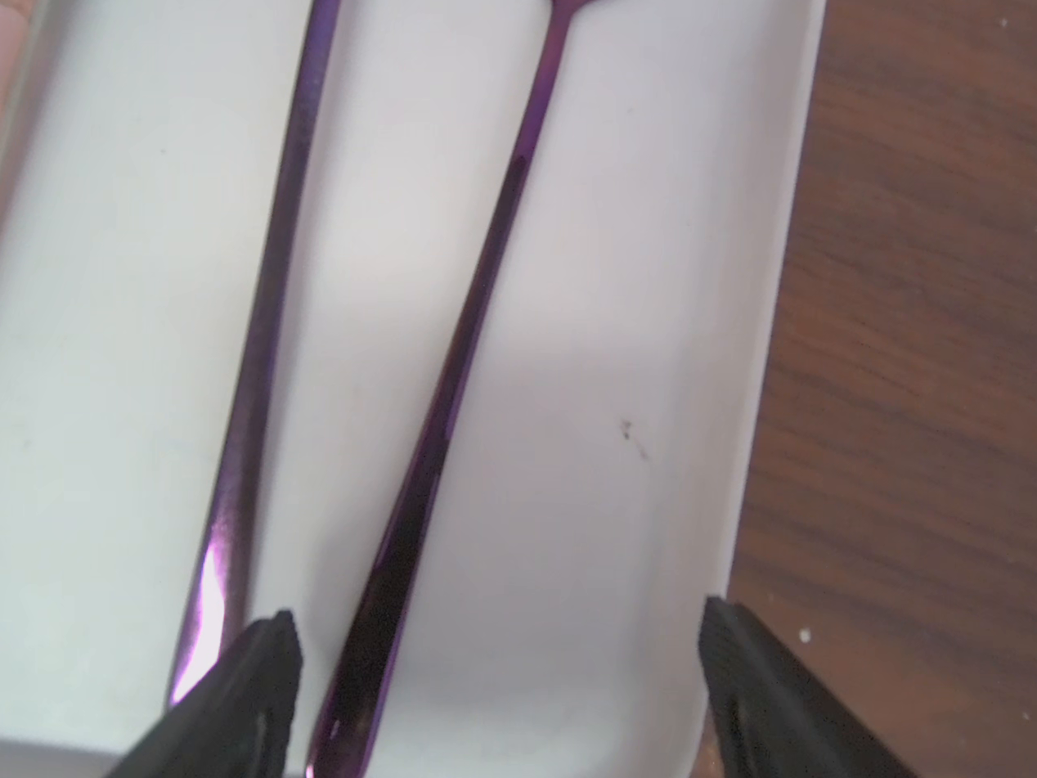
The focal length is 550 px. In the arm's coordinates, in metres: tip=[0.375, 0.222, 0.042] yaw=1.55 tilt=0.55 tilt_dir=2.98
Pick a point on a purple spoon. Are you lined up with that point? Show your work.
Purple spoon: at (487, 279)
Spot straight below the gripper: (480, 610)
Gap right in the image ≈ 0.001 m
Gap up in the image ≈ 0.062 m
Image right, in the arm's axes = (cos(yaw), sin(yaw)) = (cos(1.55), sin(1.55)) = (0.021, 1.000)
Image up, in the arm's axes = (-sin(yaw), cos(yaw)) = (-1.000, 0.021)
Move = gap right × image right + gap up × image up = 0.001 × (0.021, 1.000) + 0.062 × (-1.000, 0.021) = (-0.062, 0.002) m
Goal = tip + move = (0.375, 0.222) + (-0.062, 0.002) = (0.313, 0.224) m
Distance to move = √((-0.062)² + 0.002²) = 0.062 m
Lined up (within 0.02 m)? 0.062 ≥ 0.02, so no
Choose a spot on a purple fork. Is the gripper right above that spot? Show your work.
Purple fork: at (283, 219)
Spot straight below the gripper: (480, 610)
Gap right in the image ≈ -0.039 m
Gap up in the image ≈ 0.071 m
Image right, in the arm's axes = (cos(yaw), sin(yaw)) = (cos(1.55), sin(1.55)) = (0.021, 1.000)
Image up, in the arm's axes = (-sin(yaw), cos(yaw)) = (-1.000, 0.021)
Move = gap right × image right + gap up × image up = -0.039 × (0.021, 1.000) + 0.071 × (-1.000, 0.021) = (-0.072, -0.038) m
Goal = tip + move = (0.375, 0.222) + (-0.072, -0.038) = (0.303, 0.184) m
Distance to move = √((-0.072)² + (-0.038)²) = 0.081 m
Lined up (within 0.02 m)? 0.081 ≥ 0.02, so no
